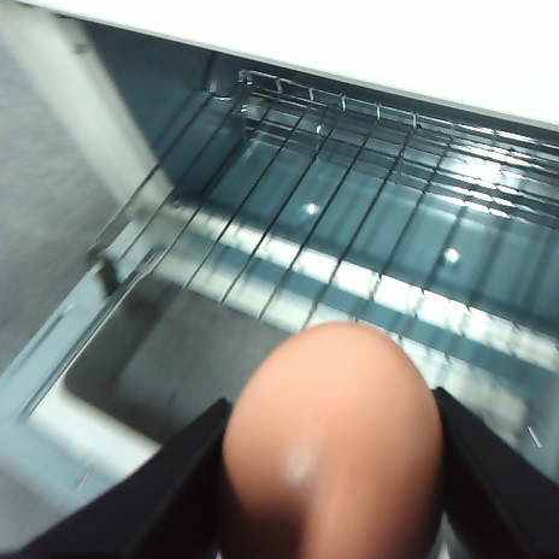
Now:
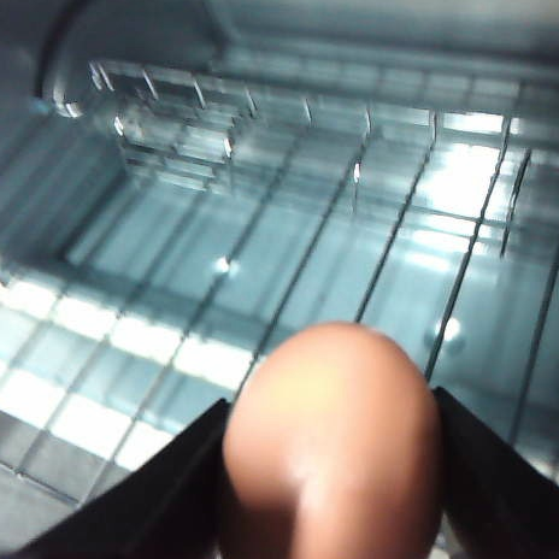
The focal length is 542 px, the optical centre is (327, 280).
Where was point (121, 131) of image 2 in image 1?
[245, 113]
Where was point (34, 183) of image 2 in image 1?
[195, 145]
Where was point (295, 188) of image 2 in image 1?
[361, 161]
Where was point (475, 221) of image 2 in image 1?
[473, 189]
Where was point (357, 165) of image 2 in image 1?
[403, 149]
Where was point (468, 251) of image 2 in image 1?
[471, 210]
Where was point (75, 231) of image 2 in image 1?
[212, 179]
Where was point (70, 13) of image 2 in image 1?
hidden
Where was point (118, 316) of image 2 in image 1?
[252, 232]
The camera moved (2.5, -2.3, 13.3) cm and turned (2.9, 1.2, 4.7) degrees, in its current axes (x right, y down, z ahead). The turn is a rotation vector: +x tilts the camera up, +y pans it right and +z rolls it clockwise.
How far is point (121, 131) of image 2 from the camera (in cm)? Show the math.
In image 1: (245, 113)
Lens distortion: small
With the camera's turn undone = (245, 113) rotated by (-2.9, -1.2, -4.7) degrees = (222, 150)
Shift in x = 222 - 121 = 101 px
Pixels from centre = 222 - 327 = -105 px
Depth = (focal length · move right - pixels from centre · move ahead) / shift = (542 · 2.5 - (-105) · 13.3) / 101 = (1355 - (-1396.5)) / 101 = 2751.5 / 101 = 27.2 cm
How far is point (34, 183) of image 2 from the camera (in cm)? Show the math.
In image 1: (195, 145)
Lens distortion: small
With the camera's turn undone = (195, 145) rotated by (-2.9, -1.2, -4.7) degrees = (175, 185)
Shift in x = 175 - 34 = 141 px
Pixels from centre = 175 - 327 = -152 px
Depth = (focal length · move right - pixels from centre · move ahead) / shift = (542 · 2.5 - (-152) · 13.3) / 141 = (1355 - (-2021.6)) / 141 = 3376.6 / 141 = 23.9 cm
